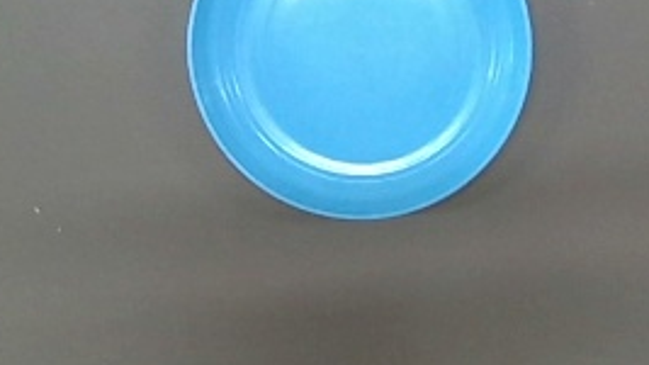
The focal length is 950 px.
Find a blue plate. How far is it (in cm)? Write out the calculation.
Position in the image: (360, 27)
Endpoints: (188, 47), (531, 47)
Size in pixels = 531 - 188 = 343 px
Real size: about 19.8 cm
Distance from the camera = focal length * real size / size in pixels = 950 * 19.8 / 343 = 54.8 cm
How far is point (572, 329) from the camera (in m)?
0.581
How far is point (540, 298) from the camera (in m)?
0.579
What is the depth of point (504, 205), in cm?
57.4
